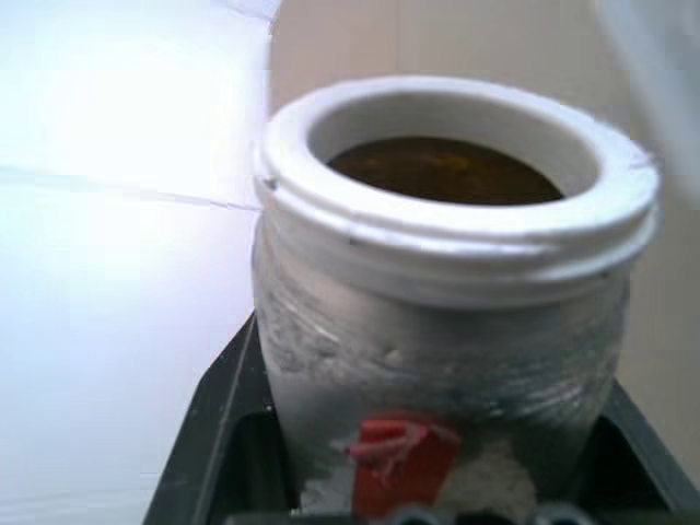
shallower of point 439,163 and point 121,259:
point 439,163
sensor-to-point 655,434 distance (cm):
6
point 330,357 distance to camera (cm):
6
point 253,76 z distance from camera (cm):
79
